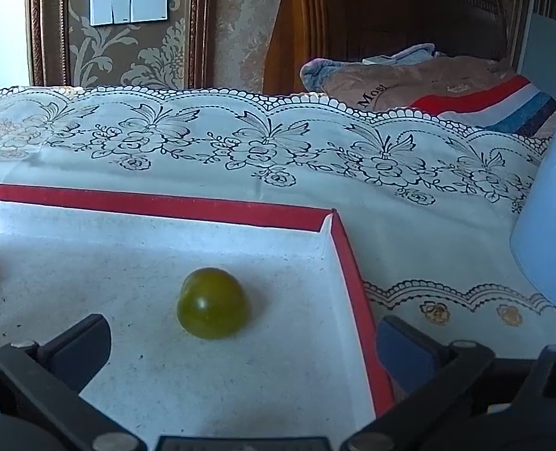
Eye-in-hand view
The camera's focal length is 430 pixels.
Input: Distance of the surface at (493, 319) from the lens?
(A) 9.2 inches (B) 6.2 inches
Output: A
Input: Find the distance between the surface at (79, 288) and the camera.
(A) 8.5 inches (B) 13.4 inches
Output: A
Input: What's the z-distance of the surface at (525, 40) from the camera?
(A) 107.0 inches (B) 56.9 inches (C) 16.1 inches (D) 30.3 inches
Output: A
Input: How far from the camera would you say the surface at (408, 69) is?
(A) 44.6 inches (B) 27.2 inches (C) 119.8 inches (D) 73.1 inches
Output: A
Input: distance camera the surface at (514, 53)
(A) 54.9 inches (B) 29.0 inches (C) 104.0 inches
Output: C
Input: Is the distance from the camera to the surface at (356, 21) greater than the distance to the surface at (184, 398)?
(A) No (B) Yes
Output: B
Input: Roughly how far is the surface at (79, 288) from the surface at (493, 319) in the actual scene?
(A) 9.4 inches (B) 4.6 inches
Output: A
